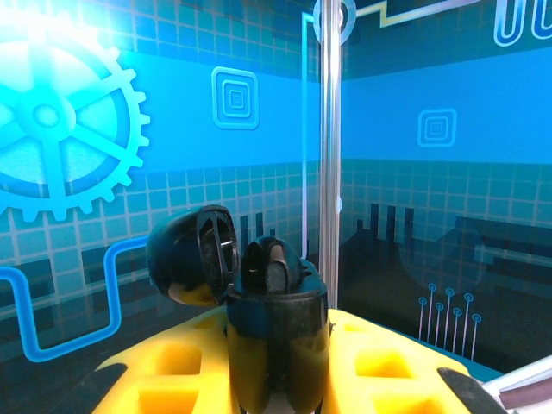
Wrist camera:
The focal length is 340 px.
The estimated distance from the spot at pixel (422, 140) to the black case at (276, 328) is 74 cm.
The distance from the camera to the black case at (276, 328) is 6 cm.
Compared with the spot at pixel (182, 348), the spot at pixel (245, 43) is farther from the lens by 60 cm.
Along the optical axis, the spot at pixel (61, 49) lies beyond the spot at pixel (393, 376) by 39 cm.
Between the spot at pixel (245, 43) and the spot at pixel (399, 56), the distance is 33 cm.
From the spot at pixel (38, 326) to the spot at pixel (61, 49) it is 39 cm.
Measured from the camera, the farther of the spot at pixel (422, 140) and the spot at pixel (38, 326) is the spot at pixel (422, 140).
